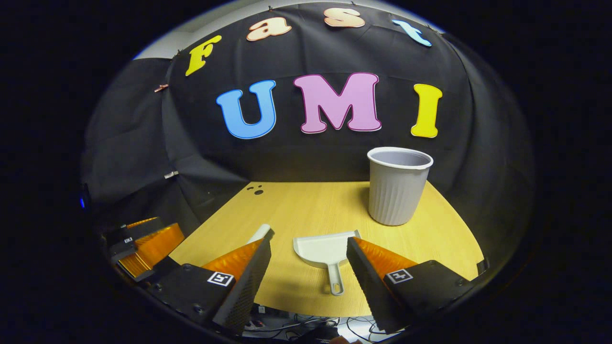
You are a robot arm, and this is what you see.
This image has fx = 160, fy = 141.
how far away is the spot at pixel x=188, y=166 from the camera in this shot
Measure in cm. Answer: 71.6
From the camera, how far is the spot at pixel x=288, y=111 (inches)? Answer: 24.4
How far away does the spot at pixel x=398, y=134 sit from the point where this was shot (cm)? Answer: 59.3
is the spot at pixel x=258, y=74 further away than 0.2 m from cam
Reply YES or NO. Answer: YES
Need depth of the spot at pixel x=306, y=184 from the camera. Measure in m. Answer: 0.869
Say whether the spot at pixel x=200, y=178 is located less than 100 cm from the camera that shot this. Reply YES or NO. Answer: YES
